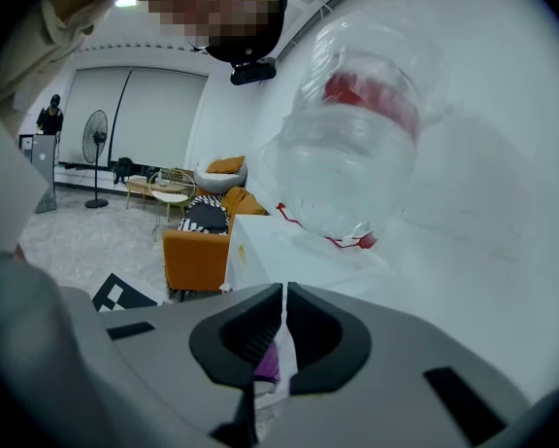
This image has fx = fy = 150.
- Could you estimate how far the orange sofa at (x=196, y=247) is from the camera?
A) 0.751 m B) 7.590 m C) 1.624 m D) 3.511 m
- A) 0.751 m
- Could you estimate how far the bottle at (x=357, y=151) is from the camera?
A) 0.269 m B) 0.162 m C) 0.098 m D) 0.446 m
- B) 0.162 m
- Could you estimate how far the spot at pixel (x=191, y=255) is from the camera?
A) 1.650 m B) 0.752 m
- B) 0.752 m
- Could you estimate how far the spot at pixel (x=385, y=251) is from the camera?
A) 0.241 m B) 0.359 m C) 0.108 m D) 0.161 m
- B) 0.359 m
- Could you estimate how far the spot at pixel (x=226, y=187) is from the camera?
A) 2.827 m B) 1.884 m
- B) 1.884 m
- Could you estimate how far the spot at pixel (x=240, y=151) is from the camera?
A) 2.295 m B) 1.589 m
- A) 2.295 m
